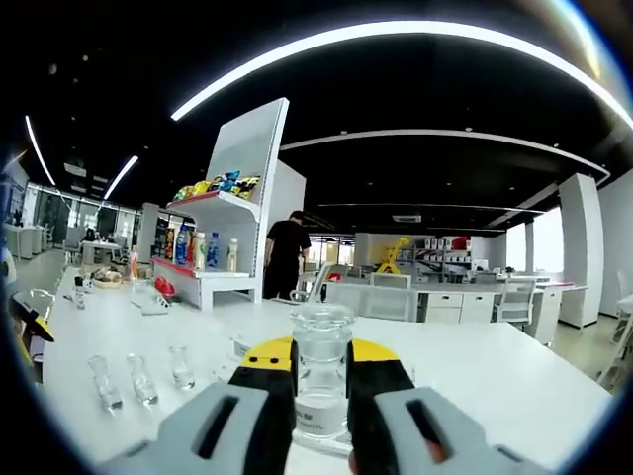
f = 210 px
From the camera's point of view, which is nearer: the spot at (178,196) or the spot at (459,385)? Going with the spot at (459,385).
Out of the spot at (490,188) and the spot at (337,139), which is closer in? The spot at (337,139) is in front.
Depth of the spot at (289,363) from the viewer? That's 0.08 metres.
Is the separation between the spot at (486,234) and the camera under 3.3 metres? No
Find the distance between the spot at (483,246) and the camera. It's 5.50 metres away.
